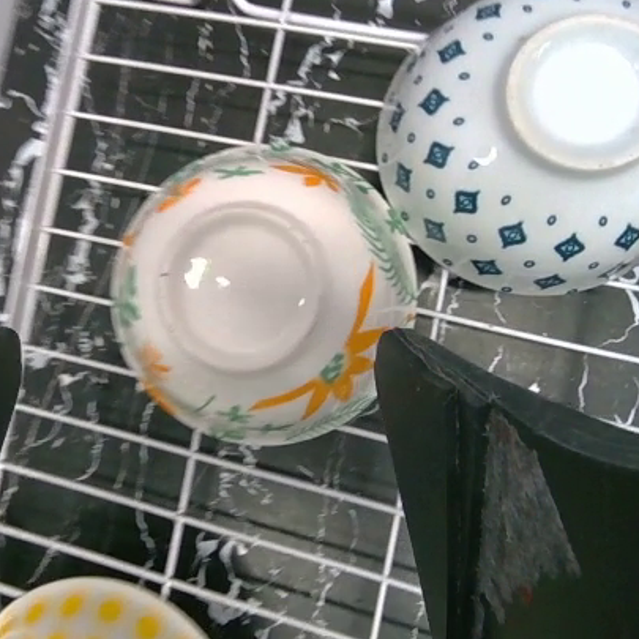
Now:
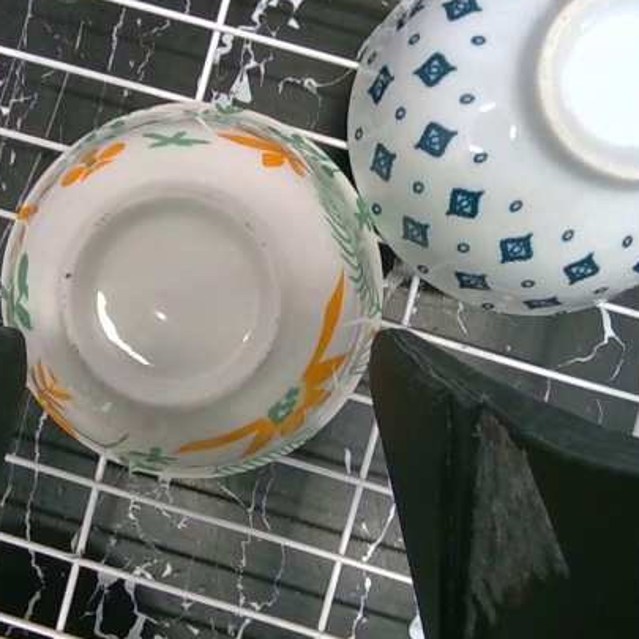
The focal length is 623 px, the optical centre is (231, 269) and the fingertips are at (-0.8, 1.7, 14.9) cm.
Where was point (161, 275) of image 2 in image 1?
[232, 270]
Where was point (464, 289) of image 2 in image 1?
[483, 275]
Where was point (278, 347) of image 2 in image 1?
[322, 320]
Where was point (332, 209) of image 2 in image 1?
[362, 216]
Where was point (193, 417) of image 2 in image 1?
[260, 377]
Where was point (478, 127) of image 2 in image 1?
[469, 141]
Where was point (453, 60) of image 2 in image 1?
[446, 93]
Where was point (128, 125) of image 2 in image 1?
[203, 166]
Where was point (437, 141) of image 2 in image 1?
[440, 156]
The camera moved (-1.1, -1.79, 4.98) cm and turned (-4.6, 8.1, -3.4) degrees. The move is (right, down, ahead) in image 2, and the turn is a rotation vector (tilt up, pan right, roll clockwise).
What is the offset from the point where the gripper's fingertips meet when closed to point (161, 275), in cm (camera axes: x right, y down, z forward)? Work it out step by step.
Same point in image 1: (232, 270)
Lens distortion: small
Without the rotation = (232, 270) rotated by (4.6, -8.1, 3.4) degrees = (145, 217)
Shift in y = 217 - 275 = -58 px
Pixels from centre = 217 - 269 = -52 px
Depth = (focal length × move down - pixels from centre × move ahead) / shift = (623 × (-1.79) - (-52) × 4.98) / (-58) = (-1115.17 - (-258.96)) / (-58) = -856.21 / (-58) = 14.8 cm
Right of the camera = (x - centre x) × depth / focal length = (161 - 231) × 14.8 / 623 = -1.7 cm
Down from the camera = (y - centre y) × depth / focal length = (275 - 269) × 14.8 / 623 = 0.1 cm
Offset = (right, down, depth) - fingertips = (-1.7, 0.1, 14.8) - (-0.8, 1.7, 14.9) = (-0.9, -1.6, -0.1) cm
Between the fingers? maybe
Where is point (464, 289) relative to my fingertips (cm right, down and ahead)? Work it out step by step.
Same point in image 1: (483, 275)
Lens distortion: small
Without the rotation = (483, 275) rotated by (4.6, -8.1, 3.4) degrees = (386, 237)
Shift in x = 386 - 464 = -78 px
Pixels from centre = 386 - 231 = 155 px
Depth = (focal length × move right - pixels from centre × move ahead) / shift = (623 × (-1.1) - 155 × 4.98) / (-78) = (-685.3 - 771.9) / (-78) = -1457.2 / (-78) = 18.7 cm
Right of the camera = (x - centre x) × depth / focal length = (464 - 231) × 18.7 / 623 = 7.0 cm
Down from the camera = (y - centre y) × depth / focal length = (289 - 269) × 18.7 / 623 = 0.6 cm
Offset = (right, down, depth) - fingertips = (7.0, 0.6, 18.7) - (-0.8, 1.7, 14.9) = (7.8, -1.1, 3.8) cm
Between the fingers? no
